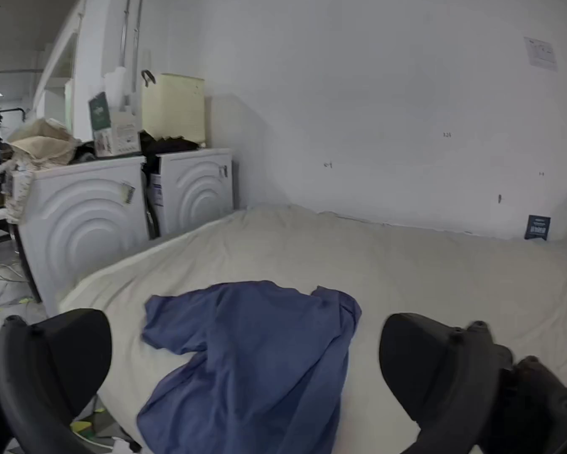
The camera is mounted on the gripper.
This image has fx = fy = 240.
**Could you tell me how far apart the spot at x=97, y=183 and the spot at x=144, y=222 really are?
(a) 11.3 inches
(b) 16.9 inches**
a

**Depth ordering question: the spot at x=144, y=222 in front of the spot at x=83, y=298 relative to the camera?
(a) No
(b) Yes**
a

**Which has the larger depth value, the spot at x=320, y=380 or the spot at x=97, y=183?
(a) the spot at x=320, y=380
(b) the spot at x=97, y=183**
b

